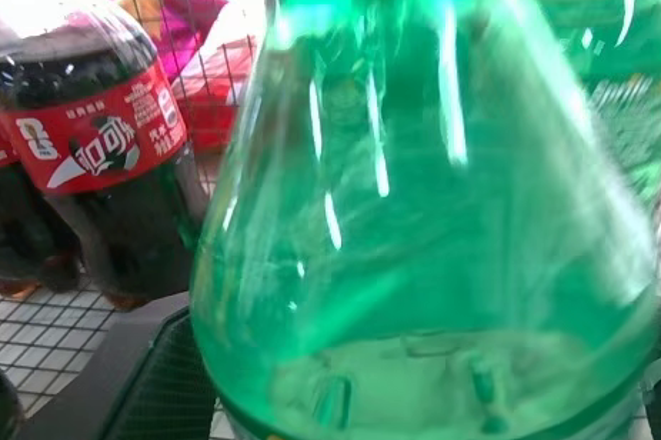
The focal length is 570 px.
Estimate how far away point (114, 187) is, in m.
0.226
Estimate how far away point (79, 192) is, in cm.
22.1
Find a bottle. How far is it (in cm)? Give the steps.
Position in the image: (77, 89)
Edges: (8, 138), (164, 77)
Apparent size = √((164 − 8)² + (138 − 77)²) = 168 px
Physical size ≈ 6.2 cm
Depth = focal length × physical size / apparent size = 570 × 6.2 / 168 = 21.0 cm
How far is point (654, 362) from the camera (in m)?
0.084
